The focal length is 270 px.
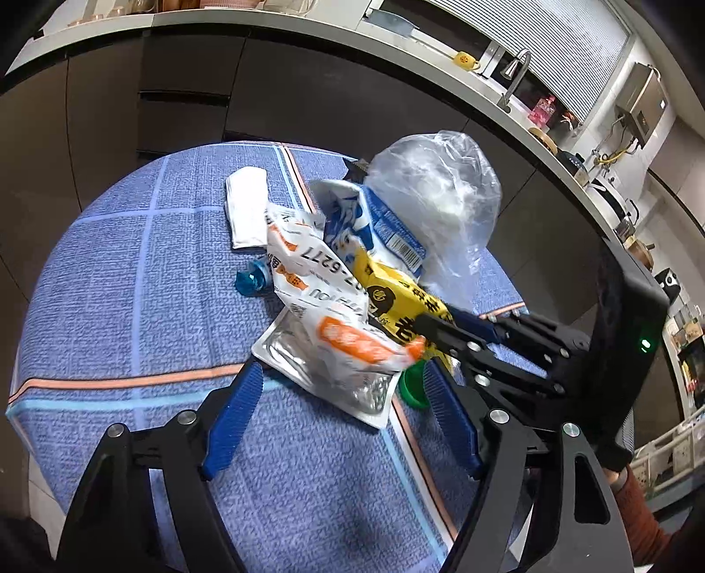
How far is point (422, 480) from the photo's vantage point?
0.150m

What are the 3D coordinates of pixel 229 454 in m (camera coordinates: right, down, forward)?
(-0.040, 0.054, 0.074)

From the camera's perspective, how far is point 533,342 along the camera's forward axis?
158 millimetres

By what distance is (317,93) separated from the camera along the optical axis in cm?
58.7

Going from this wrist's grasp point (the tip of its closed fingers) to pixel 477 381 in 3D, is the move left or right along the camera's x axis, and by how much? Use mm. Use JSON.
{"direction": "right", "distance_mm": 70}

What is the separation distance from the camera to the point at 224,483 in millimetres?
110

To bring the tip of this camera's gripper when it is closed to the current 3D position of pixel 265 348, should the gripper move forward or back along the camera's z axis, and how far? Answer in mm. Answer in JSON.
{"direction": "forward", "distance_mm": 32}

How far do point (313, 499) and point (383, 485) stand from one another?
46 millimetres

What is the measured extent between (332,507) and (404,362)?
0.320 ft

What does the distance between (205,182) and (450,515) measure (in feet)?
1.236

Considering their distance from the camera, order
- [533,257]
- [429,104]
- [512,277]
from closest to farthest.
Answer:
[429,104]
[533,257]
[512,277]

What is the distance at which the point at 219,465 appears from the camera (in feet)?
0.215

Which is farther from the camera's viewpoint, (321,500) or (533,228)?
(533,228)

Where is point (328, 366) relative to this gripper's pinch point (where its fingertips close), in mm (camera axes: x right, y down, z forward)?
(-11, 5, 19)

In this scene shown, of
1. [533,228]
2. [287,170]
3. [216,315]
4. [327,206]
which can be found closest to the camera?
[216,315]

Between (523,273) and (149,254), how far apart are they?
56.32 inches

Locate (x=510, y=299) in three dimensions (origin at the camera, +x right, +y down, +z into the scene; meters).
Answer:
(0.229, 0.003, 0.331)

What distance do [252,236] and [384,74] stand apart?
662mm

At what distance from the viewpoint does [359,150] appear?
0.736m

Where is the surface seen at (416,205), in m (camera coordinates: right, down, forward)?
(0.055, -0.073, 0.204)

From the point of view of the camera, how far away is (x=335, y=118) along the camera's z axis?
2.138ft

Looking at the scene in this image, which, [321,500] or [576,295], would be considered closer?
[321,500]

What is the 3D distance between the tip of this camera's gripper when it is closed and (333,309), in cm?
3.8

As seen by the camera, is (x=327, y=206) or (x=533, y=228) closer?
(x=327, y=206)

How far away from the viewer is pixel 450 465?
0.163 m

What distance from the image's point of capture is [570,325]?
60.88 inches
